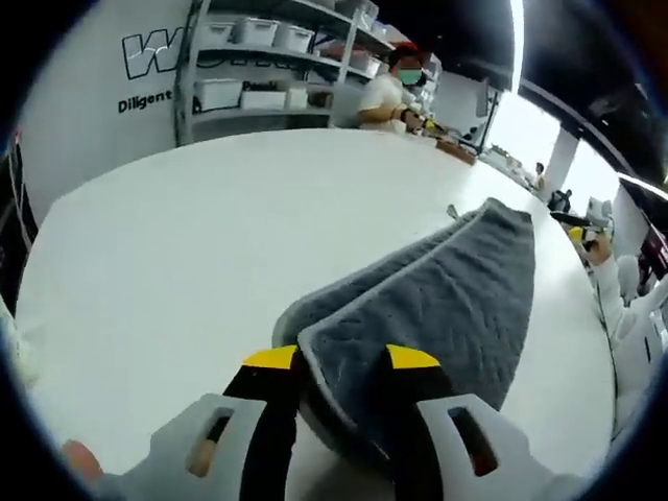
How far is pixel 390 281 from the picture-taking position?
7.51 inches

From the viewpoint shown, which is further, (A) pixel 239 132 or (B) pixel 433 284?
(A) pixel 239 132

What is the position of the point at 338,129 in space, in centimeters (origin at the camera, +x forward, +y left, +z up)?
(78.9, -0.3, 47.8)

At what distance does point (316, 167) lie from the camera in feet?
1.290

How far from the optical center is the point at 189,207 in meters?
0.230

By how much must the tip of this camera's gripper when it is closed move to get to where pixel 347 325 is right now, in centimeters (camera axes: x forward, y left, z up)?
(2.3, -0.9, -0.1)

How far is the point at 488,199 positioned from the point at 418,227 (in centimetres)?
40.1

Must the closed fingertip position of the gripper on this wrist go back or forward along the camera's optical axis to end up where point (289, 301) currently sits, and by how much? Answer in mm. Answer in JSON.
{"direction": "forward", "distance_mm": 41}

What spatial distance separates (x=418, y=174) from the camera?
1.666ft

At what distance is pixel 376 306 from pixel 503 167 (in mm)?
3571

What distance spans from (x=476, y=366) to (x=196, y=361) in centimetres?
20.4

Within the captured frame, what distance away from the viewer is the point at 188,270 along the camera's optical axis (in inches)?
6.37

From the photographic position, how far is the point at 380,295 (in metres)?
0.175

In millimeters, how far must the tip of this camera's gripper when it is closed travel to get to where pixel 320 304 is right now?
42

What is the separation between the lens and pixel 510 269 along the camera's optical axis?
254mm

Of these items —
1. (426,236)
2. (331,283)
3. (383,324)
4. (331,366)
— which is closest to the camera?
(331,366)

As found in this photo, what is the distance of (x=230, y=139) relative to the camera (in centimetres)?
48.1

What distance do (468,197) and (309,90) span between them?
2401 millimetres

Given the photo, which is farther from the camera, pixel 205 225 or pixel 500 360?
pixel 205 225

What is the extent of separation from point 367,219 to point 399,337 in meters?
0.168

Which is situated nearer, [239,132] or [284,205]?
[284,205]

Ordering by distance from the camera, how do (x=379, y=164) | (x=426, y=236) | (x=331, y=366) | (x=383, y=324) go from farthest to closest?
1. (x=379, y=164)
2. (x=426, y=236)
3. (x=383, y=324)
4. (x=331, y=366)

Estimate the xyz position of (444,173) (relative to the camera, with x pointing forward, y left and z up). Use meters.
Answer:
(0.609, -0.333, 0.240)

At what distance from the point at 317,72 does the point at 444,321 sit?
10.066 feet

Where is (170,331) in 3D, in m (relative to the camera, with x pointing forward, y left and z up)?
(0.117, 0.120, -0.058)

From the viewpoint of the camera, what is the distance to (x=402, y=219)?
0.988 ft

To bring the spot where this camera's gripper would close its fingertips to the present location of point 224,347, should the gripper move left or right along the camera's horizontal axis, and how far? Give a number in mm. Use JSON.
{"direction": "left", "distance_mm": 73}
